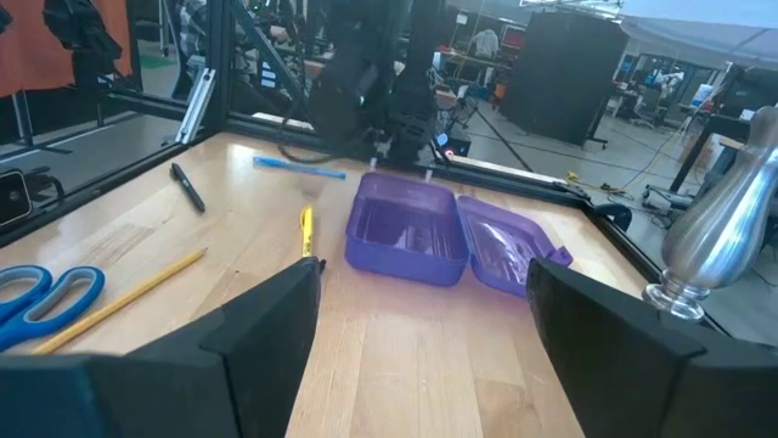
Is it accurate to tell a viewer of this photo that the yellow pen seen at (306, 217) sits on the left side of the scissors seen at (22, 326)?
No.
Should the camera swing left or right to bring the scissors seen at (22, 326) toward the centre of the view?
Left.
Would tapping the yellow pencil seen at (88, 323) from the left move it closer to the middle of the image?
Yes.
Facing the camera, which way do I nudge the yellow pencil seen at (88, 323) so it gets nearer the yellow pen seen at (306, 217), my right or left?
Left.
